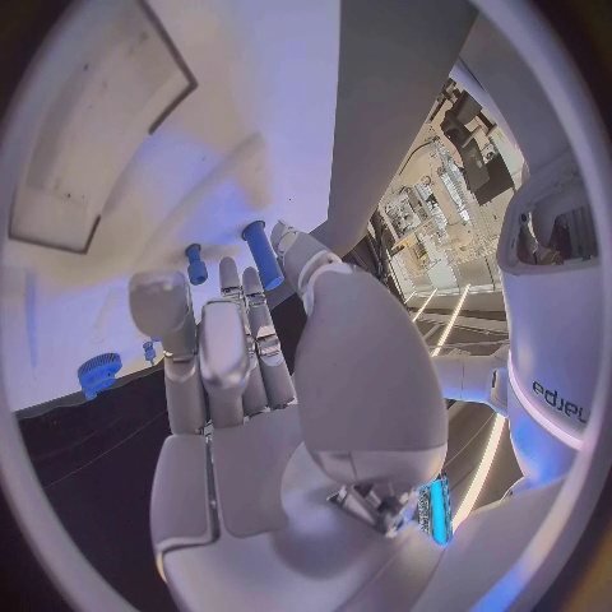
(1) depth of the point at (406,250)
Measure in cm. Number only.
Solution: 270.6
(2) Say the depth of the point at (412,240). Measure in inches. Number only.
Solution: 100.3
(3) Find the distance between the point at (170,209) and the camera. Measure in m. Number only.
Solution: 0.070
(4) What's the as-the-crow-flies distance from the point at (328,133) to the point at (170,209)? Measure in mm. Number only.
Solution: 108
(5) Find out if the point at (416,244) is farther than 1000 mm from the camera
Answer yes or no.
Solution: yes
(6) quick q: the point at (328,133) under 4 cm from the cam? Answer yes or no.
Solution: no
